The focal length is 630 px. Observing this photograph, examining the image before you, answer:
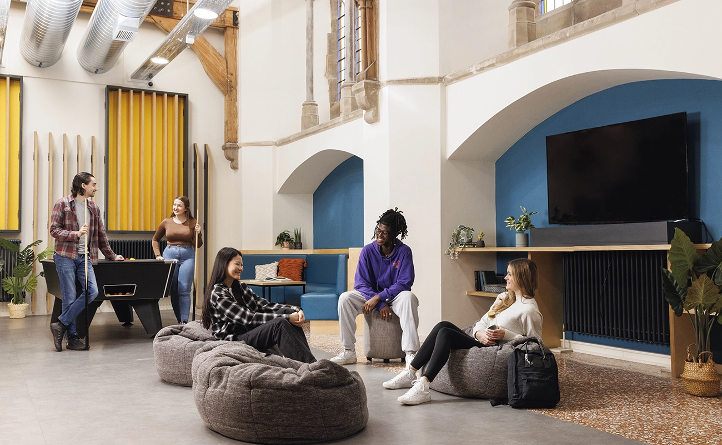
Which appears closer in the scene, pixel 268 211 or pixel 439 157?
pixel 439 157

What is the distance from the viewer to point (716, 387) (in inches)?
157

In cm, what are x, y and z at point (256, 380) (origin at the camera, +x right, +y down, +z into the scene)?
(-47, 71, 286)

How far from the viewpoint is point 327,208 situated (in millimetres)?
9836

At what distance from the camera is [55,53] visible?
860cm

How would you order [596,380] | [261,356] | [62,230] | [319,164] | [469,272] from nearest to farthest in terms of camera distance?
[261,356]
[596,380]
[62,230]
[469,272]
[319,164]

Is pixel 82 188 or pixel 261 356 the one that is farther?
pixel 82 188

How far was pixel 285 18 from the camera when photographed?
33.5 ft

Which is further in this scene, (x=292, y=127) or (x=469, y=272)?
(x=292, y=127)

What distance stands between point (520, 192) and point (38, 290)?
22.4ft

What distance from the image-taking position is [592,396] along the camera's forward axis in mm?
3920

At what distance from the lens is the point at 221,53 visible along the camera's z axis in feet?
34.1

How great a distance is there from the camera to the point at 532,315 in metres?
3.84

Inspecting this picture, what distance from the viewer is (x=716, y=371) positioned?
4.02m

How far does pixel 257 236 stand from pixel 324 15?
3.83 metres

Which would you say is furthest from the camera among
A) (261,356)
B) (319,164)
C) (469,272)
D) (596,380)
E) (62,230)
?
(319,164)

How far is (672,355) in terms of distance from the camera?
4672 millimetres

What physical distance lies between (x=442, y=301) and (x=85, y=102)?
6282 mm

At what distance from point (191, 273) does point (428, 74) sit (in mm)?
3355

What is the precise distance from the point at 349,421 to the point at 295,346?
0.74 m

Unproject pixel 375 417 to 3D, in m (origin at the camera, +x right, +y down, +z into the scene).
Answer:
(0.08, 1.04, 3.37)

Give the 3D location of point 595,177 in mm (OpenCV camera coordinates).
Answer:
(2129, -412, 5727)

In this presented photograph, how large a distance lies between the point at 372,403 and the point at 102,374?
2149mm
